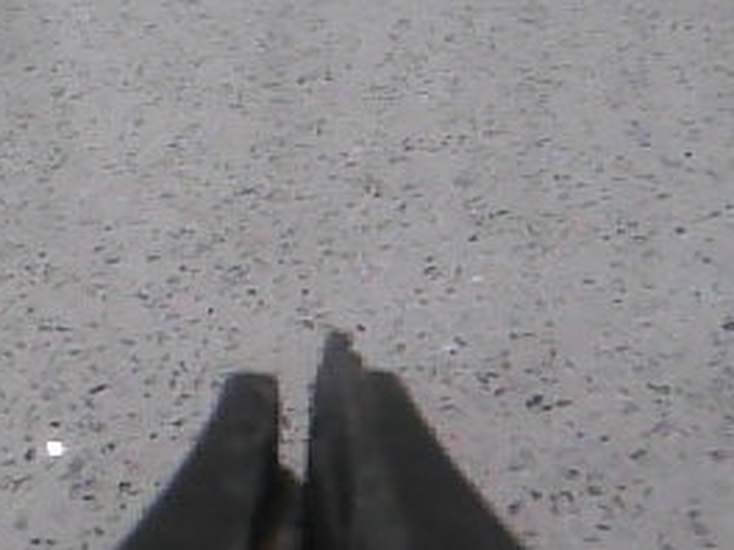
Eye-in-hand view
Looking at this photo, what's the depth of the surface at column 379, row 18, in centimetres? About 38.3cm
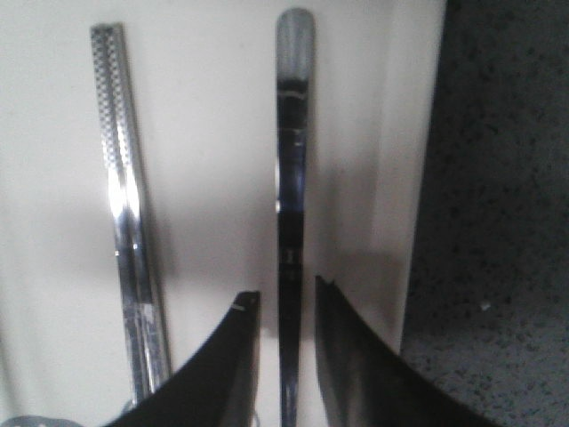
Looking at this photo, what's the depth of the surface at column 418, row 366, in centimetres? About 14.0cm
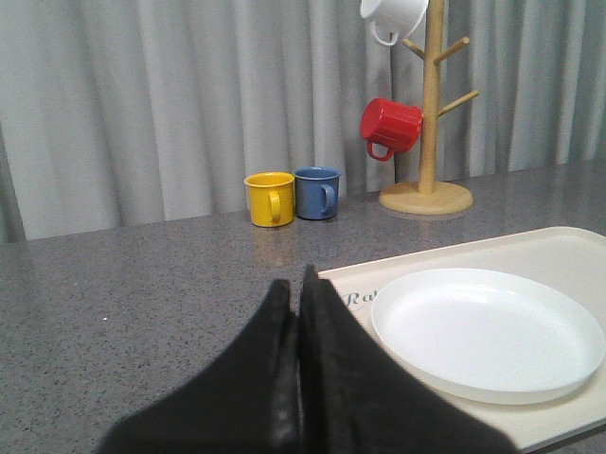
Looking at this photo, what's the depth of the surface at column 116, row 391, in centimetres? About 37.0cm
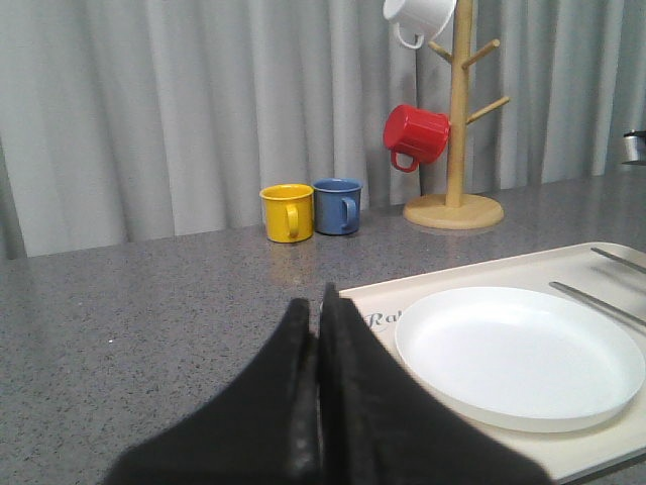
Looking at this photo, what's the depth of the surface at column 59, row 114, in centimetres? About 66.2cm
